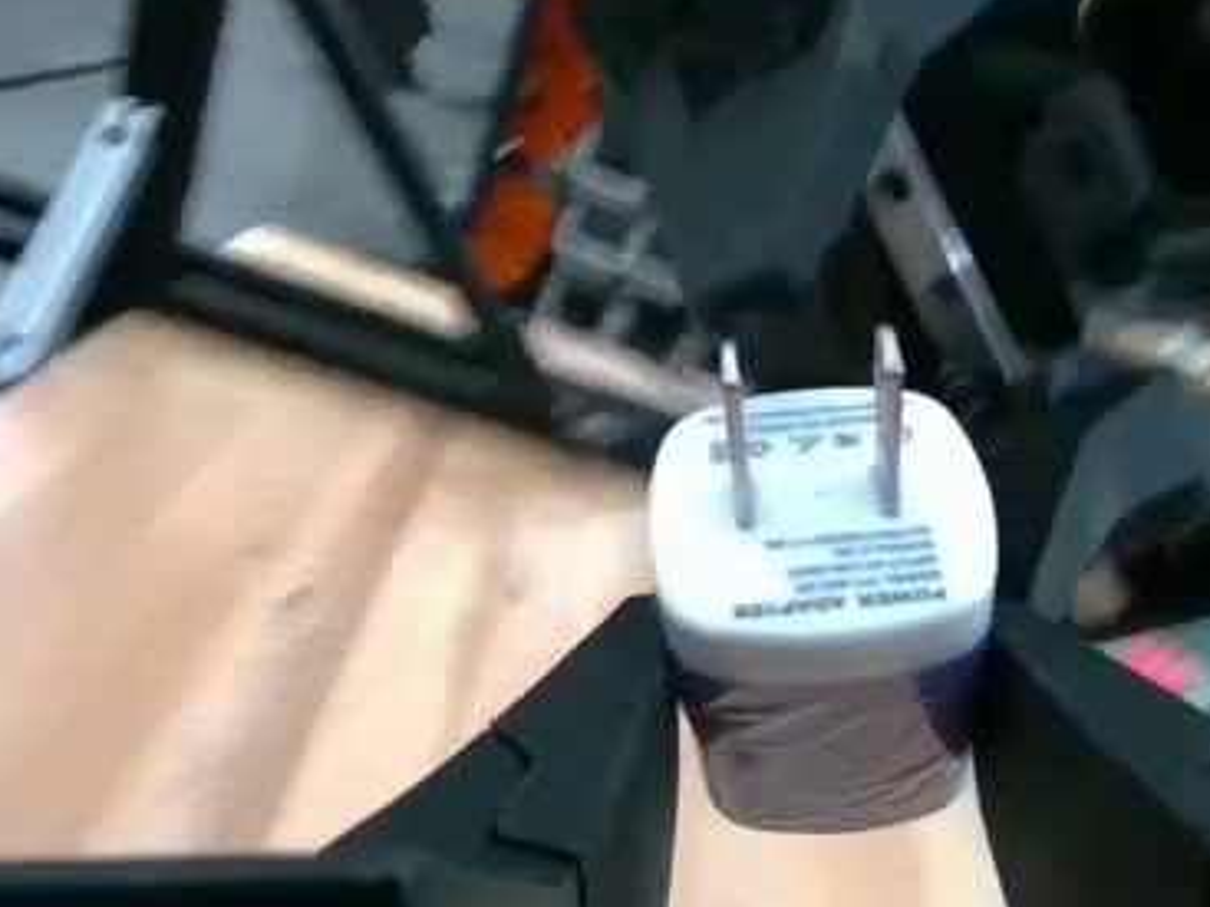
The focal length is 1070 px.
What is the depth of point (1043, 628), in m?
0.096
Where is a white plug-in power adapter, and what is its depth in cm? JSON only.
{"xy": [822, 506], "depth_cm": 8.9}
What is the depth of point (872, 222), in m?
0.176
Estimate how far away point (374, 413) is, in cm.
55.8
